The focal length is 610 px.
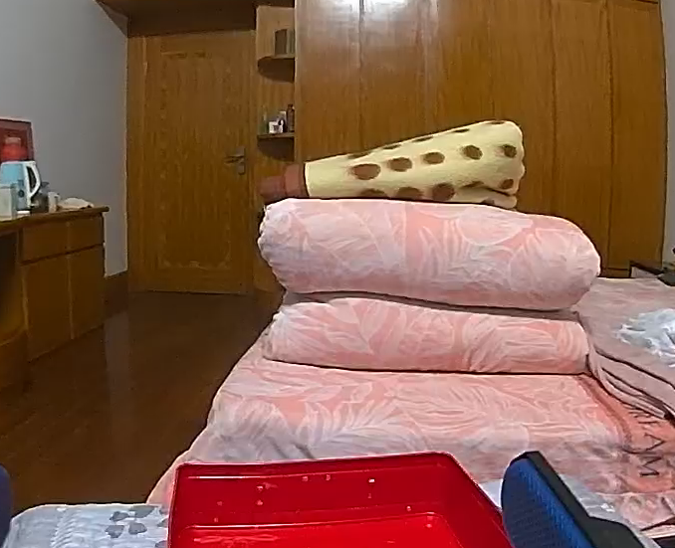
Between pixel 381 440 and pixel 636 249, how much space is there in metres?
3.15

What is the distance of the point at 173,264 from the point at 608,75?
3.17m

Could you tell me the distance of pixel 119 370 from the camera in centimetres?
241.3

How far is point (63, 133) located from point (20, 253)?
4.495 ft

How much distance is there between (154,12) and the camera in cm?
390.0

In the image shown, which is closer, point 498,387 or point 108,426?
point 498,387

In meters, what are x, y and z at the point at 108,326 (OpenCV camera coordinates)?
(-1.214, 0.281, 3.081)

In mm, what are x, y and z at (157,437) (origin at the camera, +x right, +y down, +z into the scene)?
(-554, 513, 1805)

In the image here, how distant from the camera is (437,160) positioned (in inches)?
45.88

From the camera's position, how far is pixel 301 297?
4.002ft

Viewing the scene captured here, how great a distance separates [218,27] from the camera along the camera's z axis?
154.79 inches

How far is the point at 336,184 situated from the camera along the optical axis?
3.866 ft

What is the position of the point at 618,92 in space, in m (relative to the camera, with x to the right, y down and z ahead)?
(1.760, -1.102, 3.376)

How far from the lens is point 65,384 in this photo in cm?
215.9

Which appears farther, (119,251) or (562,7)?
(119,251)

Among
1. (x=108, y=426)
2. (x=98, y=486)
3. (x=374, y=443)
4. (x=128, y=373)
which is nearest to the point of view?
(x=374, y=443)

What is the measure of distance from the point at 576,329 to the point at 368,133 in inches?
100.24

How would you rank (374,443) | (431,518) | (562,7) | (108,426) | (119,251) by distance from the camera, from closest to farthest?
(431,518)
(374,443)
(108,426)
(562,7)
(119,251)

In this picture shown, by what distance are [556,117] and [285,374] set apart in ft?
9.62

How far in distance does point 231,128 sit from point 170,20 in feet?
3.08

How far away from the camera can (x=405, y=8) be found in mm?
3383

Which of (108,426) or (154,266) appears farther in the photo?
(154,266)

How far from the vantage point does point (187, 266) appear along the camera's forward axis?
13.654 ft
